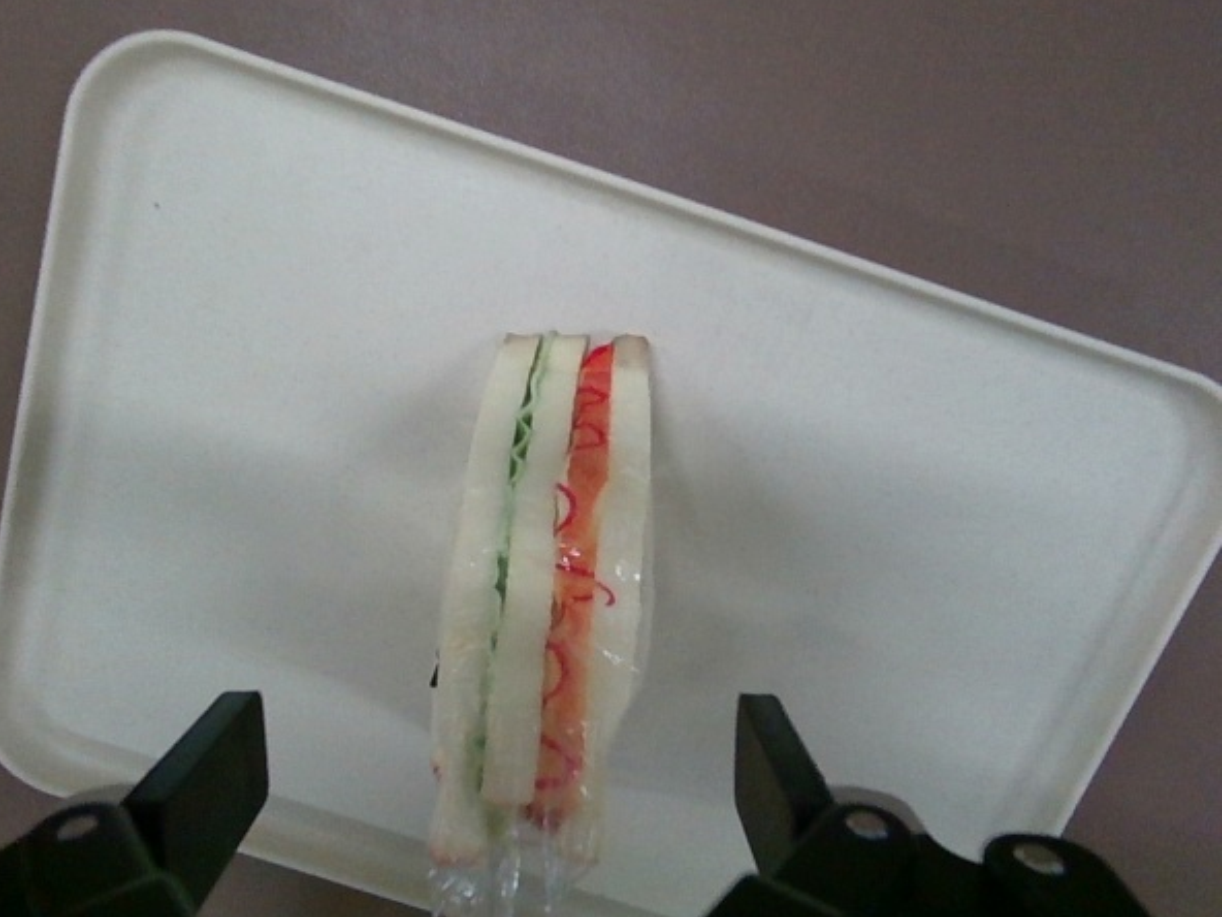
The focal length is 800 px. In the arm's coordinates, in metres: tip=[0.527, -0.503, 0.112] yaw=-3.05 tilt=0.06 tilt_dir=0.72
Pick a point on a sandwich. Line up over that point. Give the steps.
Sandwich: pixel (543, 606)
Going straight down, the gripper lands at: (515, 668)
Error right in the image ~ 0.006 m
Error up in the image ~ 0.011 m
Image right, in the arm's axes = (cos(yaw), sin(yaw)) = (cos(-3.05), sin(-3.05)) = (-0.996, -0.091)
Image up, in the arm's axes = (-sin(yaw), cos(yaw)) = (0.091, -0.996)
Move = error right * image right + error up * image up = 0.006 * (-0.996, -0.091) + 0.011 * (0.091, -0.996) = (-0.005, -0.012) m
Goal = tip + move = (0.527, -0.503) + (-0.005, -0.012) = (0.522, -0.515) m
Distance to move = sqrt((-0.005)**2 + (-0.012)**2) = 0.013 m
Already lined up (within 0.02 m)? 0.013 < 0.02, so yes
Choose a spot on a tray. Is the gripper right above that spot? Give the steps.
Tray: pixel (209, 358)
Going straight down, the gripper lands at: (515, 668)
Error right in the image ~ -0.110 m
Error up in the image ~ 0.061 m
Image right, in the arm's axes = (cos(yaw), sin(yaw)) = (cos(-3.05), sin(-3.05)) = (-0.996, -0.091)
Image up, in the arm's axes = (-sin(yaw), cos(yaw)) = (0.091, -0.996)
Move = error right * image right + error up * image up = -0.110 * (-0.996, -0.091) + 0.061 * (0.091, -0.996) = (0.115, -0.051) m
Goal = tip + move = (0.527, -0.503) + (0.115, -0.051) = (0.642, -0.554) m
Distance to move = sqrt(0.115**2 + (-0.051)**2) = 0.126 m
Lined up (within 0.02 m)? 0.126 >= 0.02, so no
